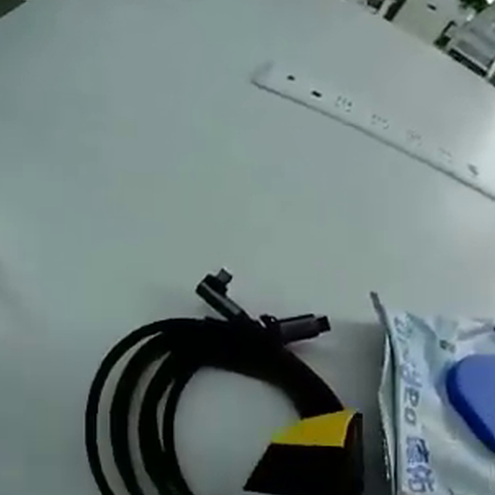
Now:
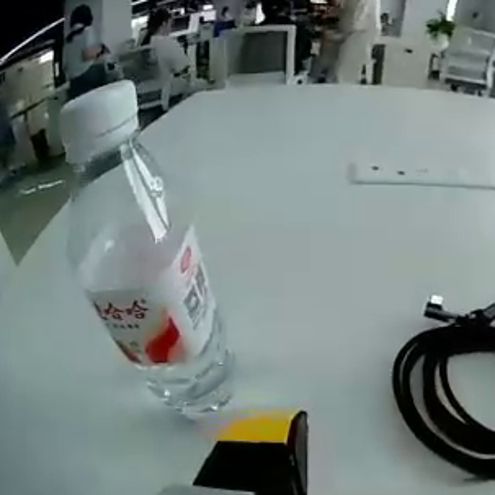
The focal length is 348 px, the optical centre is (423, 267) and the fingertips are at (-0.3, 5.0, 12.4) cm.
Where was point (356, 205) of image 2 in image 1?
[242, 112]
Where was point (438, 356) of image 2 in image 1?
[184, 361]
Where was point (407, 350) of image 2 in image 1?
[145, 335]
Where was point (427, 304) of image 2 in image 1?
[206, 277]
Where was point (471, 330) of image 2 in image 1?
[246, 341]
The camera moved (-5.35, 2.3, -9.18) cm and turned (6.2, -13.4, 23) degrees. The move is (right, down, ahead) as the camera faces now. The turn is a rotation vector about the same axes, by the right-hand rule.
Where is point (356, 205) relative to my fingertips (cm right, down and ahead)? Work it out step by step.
Same point in image 1: (242, 112)
Lens distortion: too large to triangulate
Estimated depth ≈ 35.7 cm
Right of the camera ≈ -7.0 cm
Down from the camera ≈ -6.5 cm
Offset = (right, down, depth) - fingertips = (-7.0, -6.5, 35.7) - (-0.3, 5.0, 12.4) = (-6.7, -11.5, 23.3) cm
Is that point where the fingertips would close? no
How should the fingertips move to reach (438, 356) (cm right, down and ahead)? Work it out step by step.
Same point in image 1: (184, 361)
Lens distortion: too large to triangulate
Estimated depth ≈ 21.4 cm
Right of the camera ≈ 1.0 cm
Down from the camera ≈ 5.7 cm
Offset = (right, down, depth) - fingertips = (1.0, 5.7, 21.4) - (-0.3, 5.0, 12.4) = (1.3, 0.7, 9.0) cm
Is that point where the fingertips would close? no
